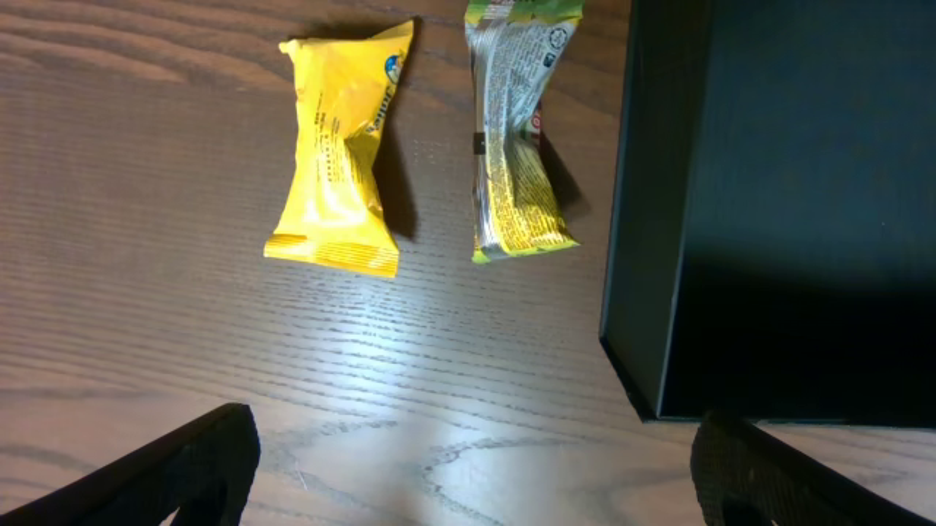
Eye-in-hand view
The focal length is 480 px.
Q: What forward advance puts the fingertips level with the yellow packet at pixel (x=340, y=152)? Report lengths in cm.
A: 13.4 centimeters more.
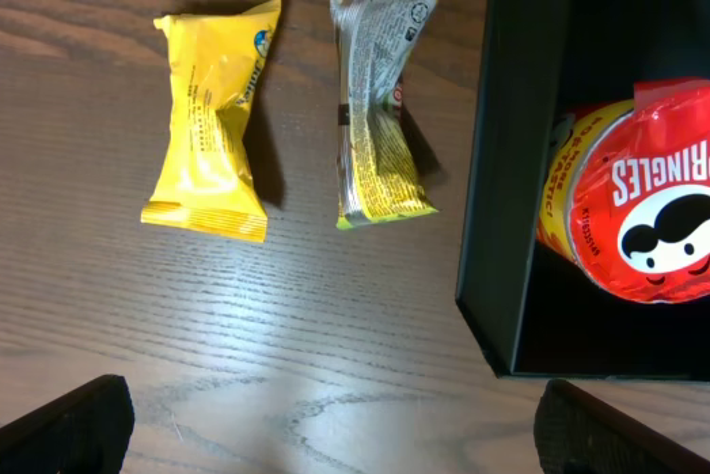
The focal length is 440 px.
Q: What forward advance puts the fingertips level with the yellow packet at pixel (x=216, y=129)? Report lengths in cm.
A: 13.4 centimeters more.
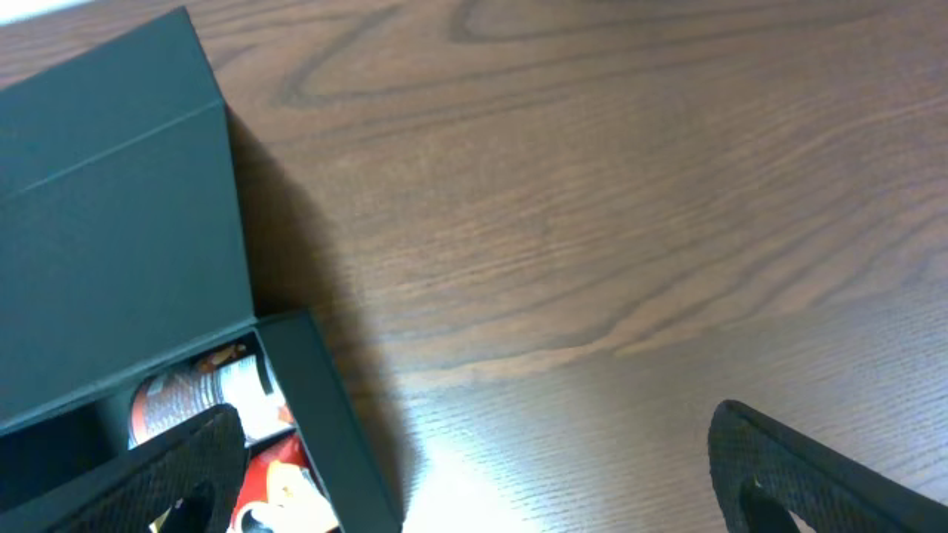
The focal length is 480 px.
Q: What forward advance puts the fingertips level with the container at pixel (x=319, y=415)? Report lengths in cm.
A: 16.5 centimeters more.
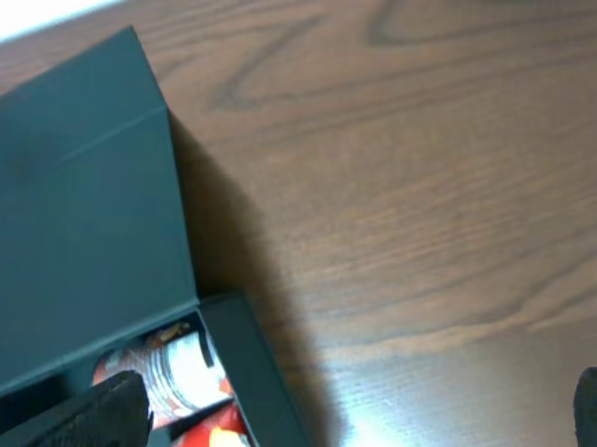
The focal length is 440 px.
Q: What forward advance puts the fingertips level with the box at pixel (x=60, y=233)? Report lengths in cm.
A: 24.4 centimeters more.
